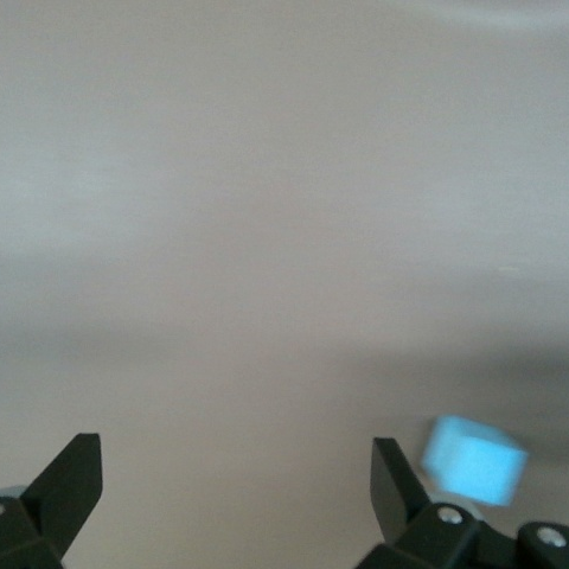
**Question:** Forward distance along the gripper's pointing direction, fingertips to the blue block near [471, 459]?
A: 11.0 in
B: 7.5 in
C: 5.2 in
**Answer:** A

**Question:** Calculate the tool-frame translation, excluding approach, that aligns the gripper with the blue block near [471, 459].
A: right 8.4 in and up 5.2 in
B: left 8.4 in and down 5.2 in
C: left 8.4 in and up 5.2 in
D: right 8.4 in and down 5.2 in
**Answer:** D

